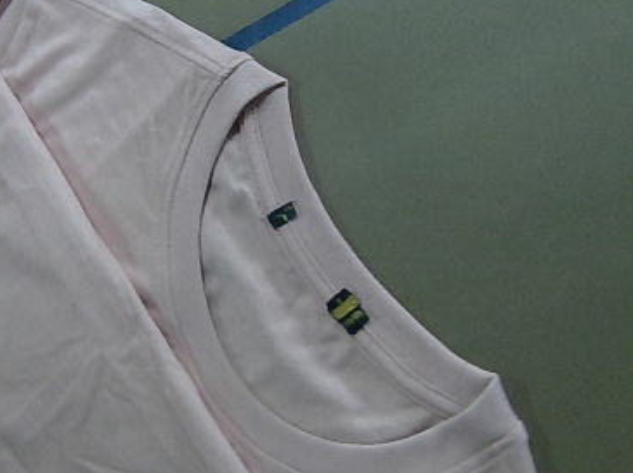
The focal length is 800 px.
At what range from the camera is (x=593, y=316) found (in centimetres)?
30.1

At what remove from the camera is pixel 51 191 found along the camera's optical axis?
39.2cm

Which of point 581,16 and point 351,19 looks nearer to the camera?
point 581,16

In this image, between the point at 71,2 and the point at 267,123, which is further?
the point at 71,2

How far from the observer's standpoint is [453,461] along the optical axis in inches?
12.49

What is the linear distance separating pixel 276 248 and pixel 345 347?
0.169 feet

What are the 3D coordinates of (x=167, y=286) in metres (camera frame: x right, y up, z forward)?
(-0.068, -0.023, 0.366)

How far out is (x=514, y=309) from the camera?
1.023 feet

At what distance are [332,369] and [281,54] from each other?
13.9 centimetres

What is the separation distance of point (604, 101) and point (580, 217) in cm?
4.6

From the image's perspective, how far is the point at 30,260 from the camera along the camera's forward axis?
0.393 m

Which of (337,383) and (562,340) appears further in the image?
(337,383)

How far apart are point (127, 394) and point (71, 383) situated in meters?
0.029

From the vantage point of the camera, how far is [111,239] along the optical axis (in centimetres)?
37.8

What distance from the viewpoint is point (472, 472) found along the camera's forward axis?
31.4 cm

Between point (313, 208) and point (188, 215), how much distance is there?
6.1 cm

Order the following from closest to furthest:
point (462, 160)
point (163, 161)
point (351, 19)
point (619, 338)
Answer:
point (619, 338) < point (462, 160) < point (351, 19) < point (163, 161)

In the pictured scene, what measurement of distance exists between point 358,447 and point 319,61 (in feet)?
0.536

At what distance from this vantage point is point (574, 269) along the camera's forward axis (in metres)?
0.305

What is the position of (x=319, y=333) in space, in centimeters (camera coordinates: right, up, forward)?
(0.1, -4.0, 33.8)

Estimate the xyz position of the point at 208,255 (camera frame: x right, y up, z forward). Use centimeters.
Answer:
(-4.8, -0.8, 35.9)

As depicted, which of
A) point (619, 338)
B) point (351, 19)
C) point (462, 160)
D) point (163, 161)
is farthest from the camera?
point (163, 161)

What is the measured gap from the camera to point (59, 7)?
398 millimetres
